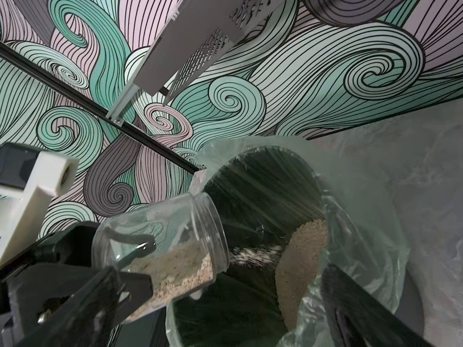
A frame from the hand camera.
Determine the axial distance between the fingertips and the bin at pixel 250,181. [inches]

7.2 in

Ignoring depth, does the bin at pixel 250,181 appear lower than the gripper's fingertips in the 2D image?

no

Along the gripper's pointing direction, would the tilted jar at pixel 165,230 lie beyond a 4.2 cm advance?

yes

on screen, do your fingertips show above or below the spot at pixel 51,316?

above

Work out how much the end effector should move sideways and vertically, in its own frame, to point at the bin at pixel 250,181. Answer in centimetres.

right by 4.7 cm, down by 7.3 cm

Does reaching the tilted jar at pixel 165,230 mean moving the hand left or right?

left

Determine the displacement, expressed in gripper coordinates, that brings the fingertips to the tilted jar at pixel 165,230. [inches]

left by 1.7 in, down by 1.9 in, forward by 3.0 in

